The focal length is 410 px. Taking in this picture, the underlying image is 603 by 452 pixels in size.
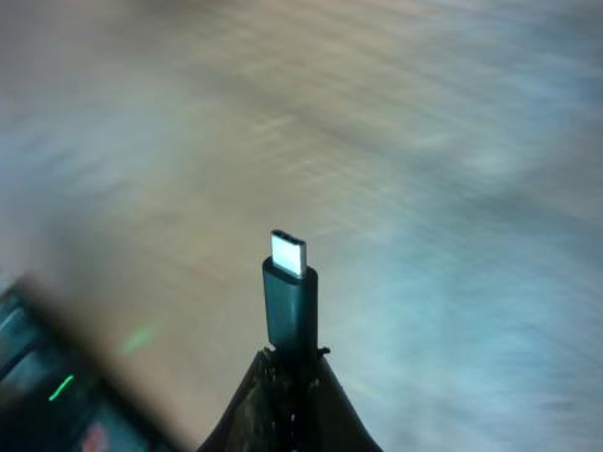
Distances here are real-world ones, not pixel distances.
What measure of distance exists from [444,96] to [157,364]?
0.944ft

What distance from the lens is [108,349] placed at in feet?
1.201

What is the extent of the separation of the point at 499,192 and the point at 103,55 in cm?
21.1

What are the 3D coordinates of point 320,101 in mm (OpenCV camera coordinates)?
(7, -47, 152)

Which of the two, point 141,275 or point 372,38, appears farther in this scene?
point 141,275

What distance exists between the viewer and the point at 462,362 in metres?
0.155

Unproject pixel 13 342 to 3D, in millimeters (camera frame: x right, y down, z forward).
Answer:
(-282, 113, 395)

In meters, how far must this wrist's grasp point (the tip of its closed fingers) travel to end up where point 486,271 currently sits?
0.079

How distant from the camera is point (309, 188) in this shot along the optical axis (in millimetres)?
170

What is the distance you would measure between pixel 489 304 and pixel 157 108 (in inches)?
7.04

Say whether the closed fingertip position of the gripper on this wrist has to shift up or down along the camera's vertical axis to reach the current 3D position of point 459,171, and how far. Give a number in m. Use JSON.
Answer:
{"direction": "up", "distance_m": 0.052}

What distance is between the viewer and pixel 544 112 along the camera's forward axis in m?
0.113

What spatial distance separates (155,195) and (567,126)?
0.203m

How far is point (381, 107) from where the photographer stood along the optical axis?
0.459 ft

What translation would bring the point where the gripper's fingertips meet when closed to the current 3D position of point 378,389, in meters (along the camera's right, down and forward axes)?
(0.036, 0.040, 0.091)

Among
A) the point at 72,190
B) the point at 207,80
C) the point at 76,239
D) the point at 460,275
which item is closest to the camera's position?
the point at 460,275

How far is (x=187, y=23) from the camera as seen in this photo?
0.582ft

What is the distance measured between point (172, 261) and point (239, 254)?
2.48 inches

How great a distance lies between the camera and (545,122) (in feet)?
0.372

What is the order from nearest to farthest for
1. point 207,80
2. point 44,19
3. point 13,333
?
1. point 207,80
2. point 44,19
3. point 13,333

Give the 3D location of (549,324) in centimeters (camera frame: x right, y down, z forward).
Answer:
(8.1, 3.2, 13.2)

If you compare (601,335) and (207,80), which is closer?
(601,335)

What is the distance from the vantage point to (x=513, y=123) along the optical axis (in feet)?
0.388

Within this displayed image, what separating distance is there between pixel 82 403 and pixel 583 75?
1.311 feet

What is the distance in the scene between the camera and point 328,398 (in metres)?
0.069

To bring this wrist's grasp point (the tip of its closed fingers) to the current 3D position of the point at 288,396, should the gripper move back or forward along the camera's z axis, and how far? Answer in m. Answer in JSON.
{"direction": "back", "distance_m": 0.023}
